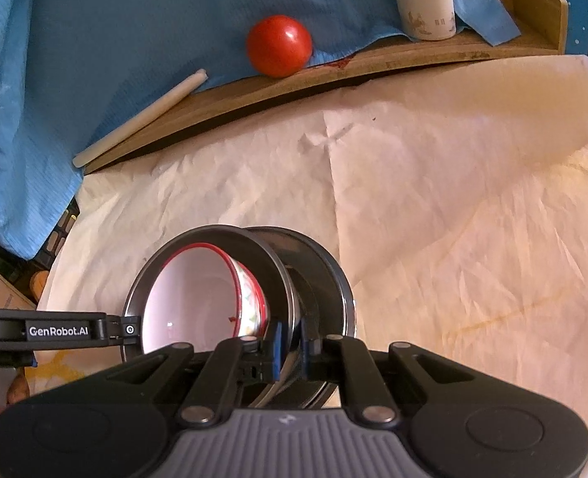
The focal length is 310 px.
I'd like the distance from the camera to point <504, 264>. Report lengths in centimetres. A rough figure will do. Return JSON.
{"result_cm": 21}
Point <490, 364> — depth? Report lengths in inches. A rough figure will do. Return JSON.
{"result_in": 7}
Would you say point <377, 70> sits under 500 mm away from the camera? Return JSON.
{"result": true}
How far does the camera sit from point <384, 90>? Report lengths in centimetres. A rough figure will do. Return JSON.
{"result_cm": 32}
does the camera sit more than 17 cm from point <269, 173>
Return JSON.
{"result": true}
